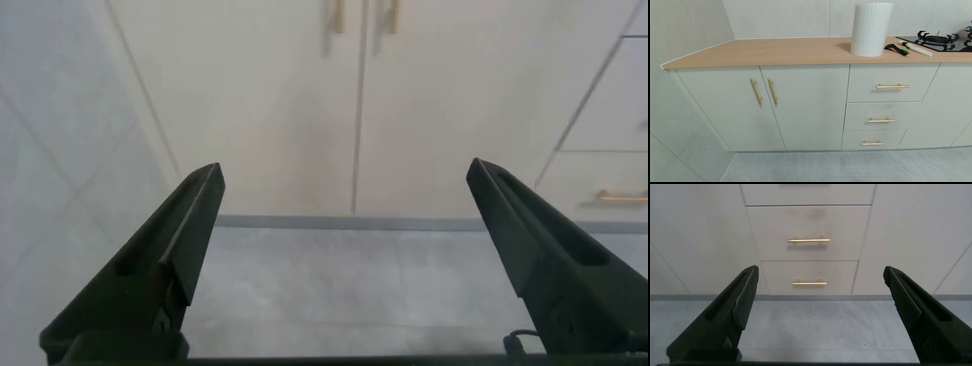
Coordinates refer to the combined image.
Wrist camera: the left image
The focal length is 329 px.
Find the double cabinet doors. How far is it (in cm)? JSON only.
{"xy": [353, 91], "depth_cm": 57.2}
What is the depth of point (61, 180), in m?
0.467
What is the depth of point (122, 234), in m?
0.602
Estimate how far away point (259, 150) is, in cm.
66.9
